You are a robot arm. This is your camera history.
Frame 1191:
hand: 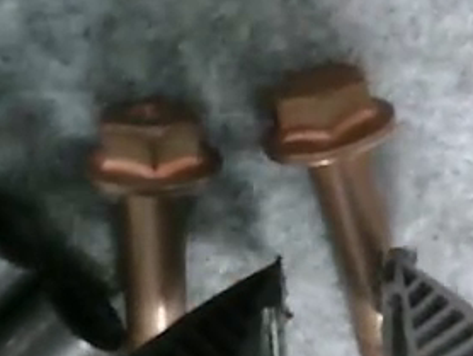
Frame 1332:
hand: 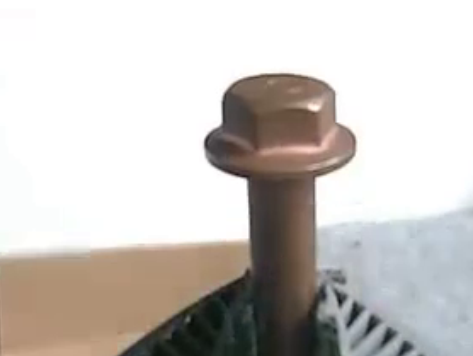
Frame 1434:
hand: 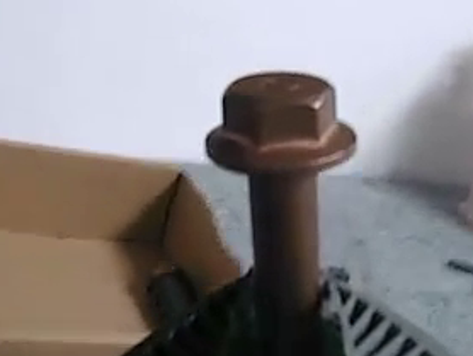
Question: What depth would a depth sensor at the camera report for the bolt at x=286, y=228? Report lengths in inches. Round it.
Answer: about 4 in

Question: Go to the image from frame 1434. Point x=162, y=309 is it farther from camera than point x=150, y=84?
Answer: no

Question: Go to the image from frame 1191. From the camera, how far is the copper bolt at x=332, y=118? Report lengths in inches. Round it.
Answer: about 4 in

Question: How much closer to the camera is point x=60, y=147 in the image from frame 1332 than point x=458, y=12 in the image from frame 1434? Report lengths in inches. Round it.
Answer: 5 in

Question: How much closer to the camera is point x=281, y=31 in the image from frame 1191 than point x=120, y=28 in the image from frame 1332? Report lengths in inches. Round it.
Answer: 13 in

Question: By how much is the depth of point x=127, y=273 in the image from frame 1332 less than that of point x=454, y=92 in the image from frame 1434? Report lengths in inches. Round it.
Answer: 9 in

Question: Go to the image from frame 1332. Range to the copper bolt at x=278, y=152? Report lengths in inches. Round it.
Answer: about 4 in

